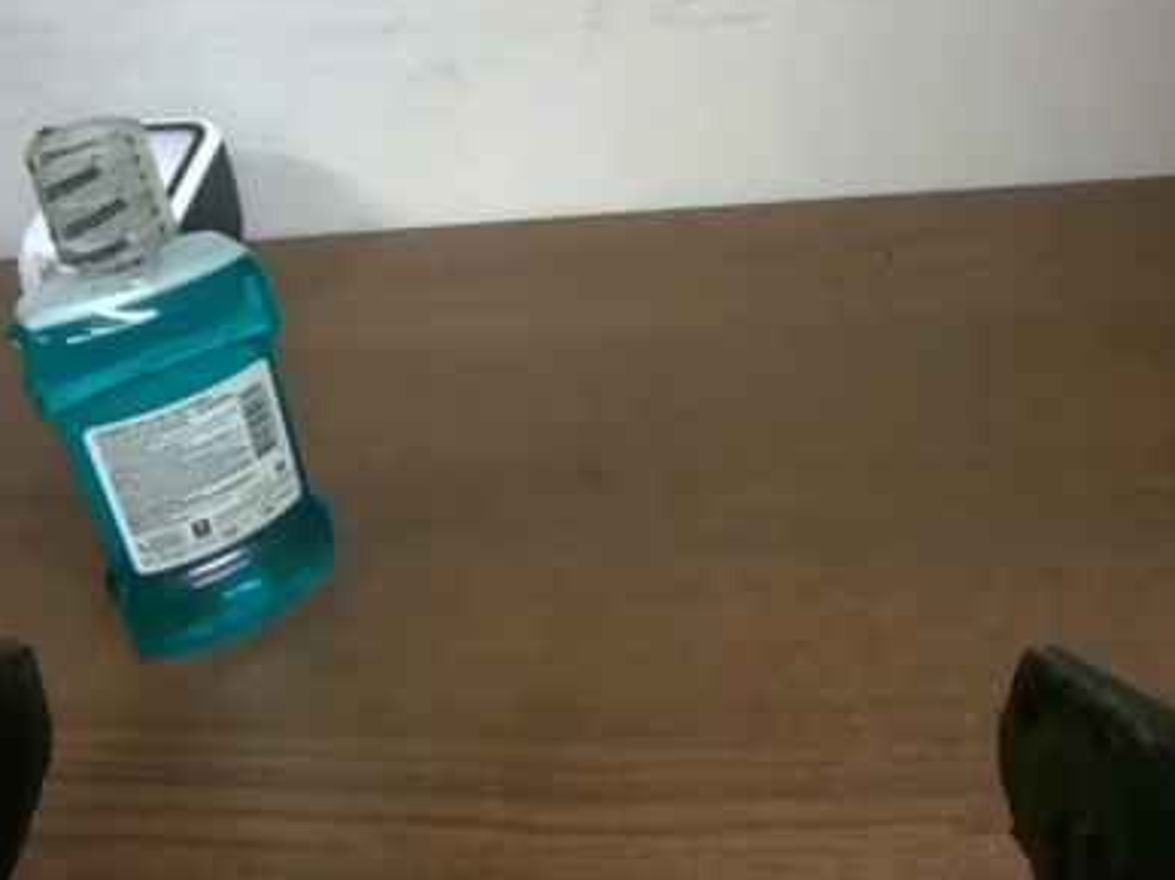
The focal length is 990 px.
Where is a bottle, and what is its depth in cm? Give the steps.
Pixel: (147, 332)
Endpoints: (41, 410), (270, 350)
Size in the image = √((270 - 41)² + (410 - 350)²) = 237 px
Real size ≈ 6.6 cm
Distance from the camera = focal length · real size / size in the image = 990 · 6.6 / 237 = 27.6 cm
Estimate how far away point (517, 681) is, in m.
0.31
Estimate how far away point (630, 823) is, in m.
0.27
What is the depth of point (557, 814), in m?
0.27
